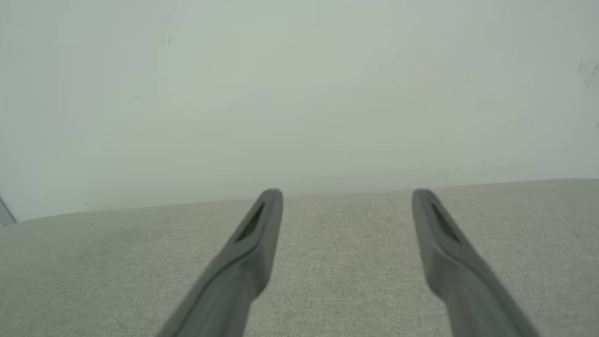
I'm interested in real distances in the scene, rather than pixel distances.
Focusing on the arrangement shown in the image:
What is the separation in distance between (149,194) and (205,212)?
351mm

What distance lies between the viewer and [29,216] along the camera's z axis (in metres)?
0.94

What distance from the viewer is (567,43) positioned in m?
0.45

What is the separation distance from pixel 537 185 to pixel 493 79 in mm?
197

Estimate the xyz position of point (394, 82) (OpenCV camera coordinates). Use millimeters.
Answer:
(160, -145, 543)

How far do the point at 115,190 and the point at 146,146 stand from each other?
0.16 meters

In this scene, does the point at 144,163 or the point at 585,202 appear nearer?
the point at 585,202

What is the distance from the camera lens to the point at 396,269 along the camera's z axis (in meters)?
0.29

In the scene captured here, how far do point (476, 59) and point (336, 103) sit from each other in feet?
0.79

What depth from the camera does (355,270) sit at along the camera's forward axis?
301 mm

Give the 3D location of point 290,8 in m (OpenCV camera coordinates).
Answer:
(-0.014, -0.258, 0.542)

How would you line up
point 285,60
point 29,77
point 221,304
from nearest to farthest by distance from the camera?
point 221,304, point 285,60, point 29,77

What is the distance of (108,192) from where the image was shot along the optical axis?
820 mm

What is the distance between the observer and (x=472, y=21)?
18.79 inches

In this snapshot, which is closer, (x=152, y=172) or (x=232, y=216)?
(x=232, y=216)

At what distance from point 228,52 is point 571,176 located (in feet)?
2.13

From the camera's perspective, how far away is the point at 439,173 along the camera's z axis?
58.7cm

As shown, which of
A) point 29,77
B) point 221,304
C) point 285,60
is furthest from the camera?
point 29,77

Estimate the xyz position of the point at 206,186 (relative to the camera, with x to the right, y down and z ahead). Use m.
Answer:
(-0.196, 0.038, 0.734)

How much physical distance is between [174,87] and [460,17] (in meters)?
0.51

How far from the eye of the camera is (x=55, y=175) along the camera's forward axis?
2.765 feet

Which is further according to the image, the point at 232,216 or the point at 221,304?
the point at 232,216

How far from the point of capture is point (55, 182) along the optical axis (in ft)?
2.80
